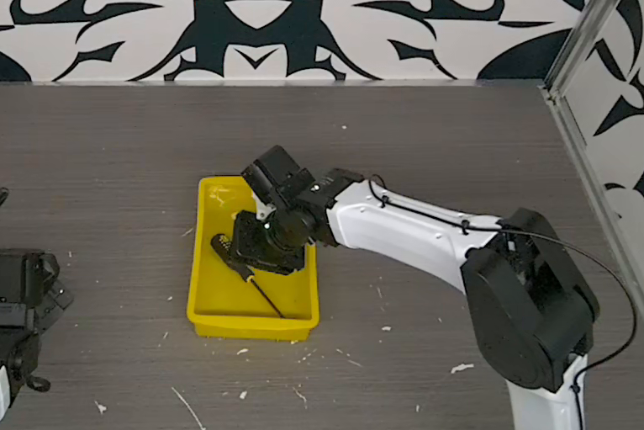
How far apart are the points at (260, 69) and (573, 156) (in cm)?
60.6
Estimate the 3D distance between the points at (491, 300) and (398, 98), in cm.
76.3
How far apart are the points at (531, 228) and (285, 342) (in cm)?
45.2
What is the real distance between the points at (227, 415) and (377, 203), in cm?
39.2
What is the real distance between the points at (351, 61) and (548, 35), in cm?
37.0
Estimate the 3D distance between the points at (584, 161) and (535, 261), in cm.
72.7
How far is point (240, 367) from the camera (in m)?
0.894
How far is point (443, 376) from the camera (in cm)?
88.0
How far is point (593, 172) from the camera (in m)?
1.165
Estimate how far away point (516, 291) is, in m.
0.523
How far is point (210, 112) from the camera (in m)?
1.281
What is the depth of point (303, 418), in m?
0.845
